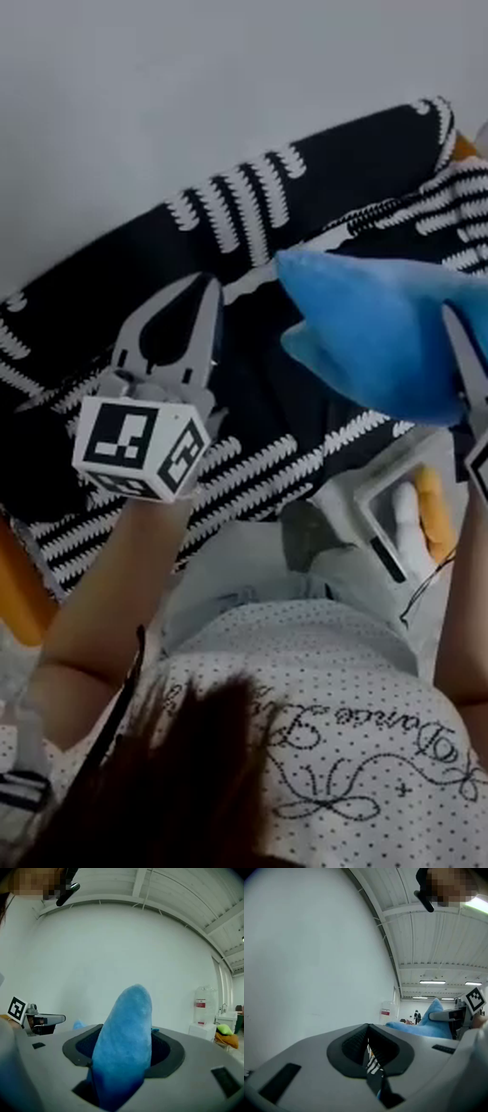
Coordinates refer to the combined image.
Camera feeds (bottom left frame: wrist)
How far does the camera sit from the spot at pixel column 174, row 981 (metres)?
0.726 meters
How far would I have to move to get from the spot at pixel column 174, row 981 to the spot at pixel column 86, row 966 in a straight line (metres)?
0.966 meters
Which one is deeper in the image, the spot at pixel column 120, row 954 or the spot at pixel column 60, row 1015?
the spot at pixel column 120, row 954
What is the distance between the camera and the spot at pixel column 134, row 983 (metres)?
0.668 meters
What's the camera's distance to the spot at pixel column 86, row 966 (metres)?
0.637 meters
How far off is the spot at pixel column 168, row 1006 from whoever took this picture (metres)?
0.683 meters
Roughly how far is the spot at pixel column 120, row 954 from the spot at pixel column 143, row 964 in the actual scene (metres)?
0.262 meters
